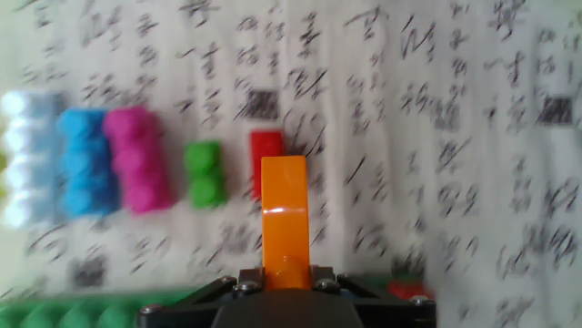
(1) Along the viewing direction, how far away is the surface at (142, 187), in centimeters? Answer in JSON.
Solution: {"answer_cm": 34.5}
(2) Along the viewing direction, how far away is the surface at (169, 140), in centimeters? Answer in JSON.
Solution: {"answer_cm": 39.7}
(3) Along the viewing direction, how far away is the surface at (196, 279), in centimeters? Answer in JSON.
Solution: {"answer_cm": 39.9}
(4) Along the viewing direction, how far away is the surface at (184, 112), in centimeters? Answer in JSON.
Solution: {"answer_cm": 40.1}
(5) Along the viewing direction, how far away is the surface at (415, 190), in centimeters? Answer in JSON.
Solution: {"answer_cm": 41.6}
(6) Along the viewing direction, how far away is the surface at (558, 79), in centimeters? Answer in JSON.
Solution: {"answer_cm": 42.8}
